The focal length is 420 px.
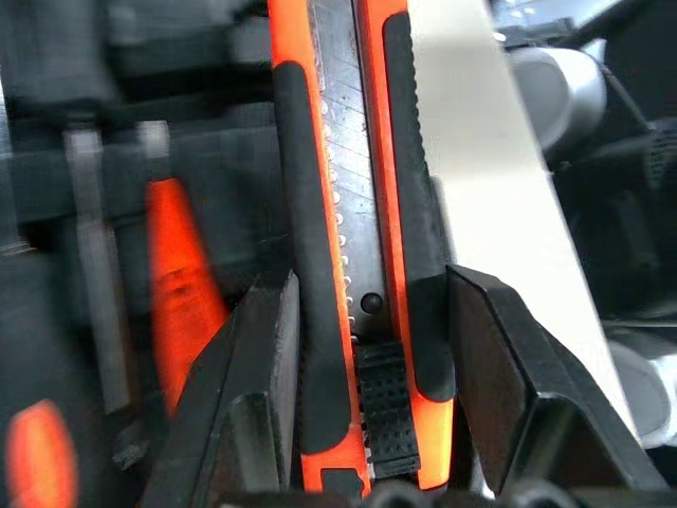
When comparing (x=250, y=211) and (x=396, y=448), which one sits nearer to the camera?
(x=396, y=448)

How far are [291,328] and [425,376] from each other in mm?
34

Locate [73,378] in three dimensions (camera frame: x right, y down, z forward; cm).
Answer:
(-6.6, 3.1, 10.4)

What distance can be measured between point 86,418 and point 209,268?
0.157 ft

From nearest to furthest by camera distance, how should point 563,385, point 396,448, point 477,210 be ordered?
point 563,385
point 396,448
point 477,210

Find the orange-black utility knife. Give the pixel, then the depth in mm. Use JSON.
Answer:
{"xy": [360, 243], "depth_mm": 102}

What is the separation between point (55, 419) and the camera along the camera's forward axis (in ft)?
0.330

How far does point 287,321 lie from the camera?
0.262ft

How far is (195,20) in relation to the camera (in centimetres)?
12.7

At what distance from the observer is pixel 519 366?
6.4 cm

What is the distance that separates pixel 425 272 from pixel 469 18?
133 millimetres

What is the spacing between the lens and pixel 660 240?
0.246 metres

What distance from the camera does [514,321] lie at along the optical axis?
0.233ft

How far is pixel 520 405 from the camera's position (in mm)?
63

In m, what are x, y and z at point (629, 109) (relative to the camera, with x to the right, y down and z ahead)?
(0.210, -0.105, 0.298)

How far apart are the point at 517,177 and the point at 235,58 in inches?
4.44

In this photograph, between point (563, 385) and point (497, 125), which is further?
point (497, 125)

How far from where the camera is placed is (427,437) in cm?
9.6
